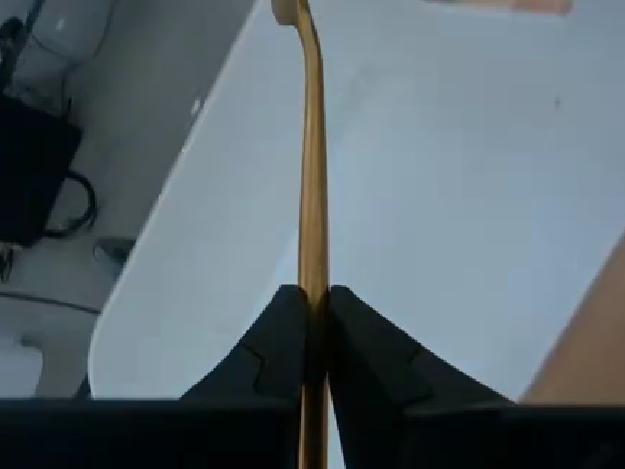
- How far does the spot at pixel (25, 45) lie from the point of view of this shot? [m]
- 2.15m.
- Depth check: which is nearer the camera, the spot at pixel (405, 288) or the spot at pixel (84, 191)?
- The spot at pixel (405, 288).
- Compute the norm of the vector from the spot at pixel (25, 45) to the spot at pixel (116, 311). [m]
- 2.55m.
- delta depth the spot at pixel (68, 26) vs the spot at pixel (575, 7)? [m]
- 2.12m.
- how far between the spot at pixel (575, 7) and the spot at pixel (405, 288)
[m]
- 0.13m.
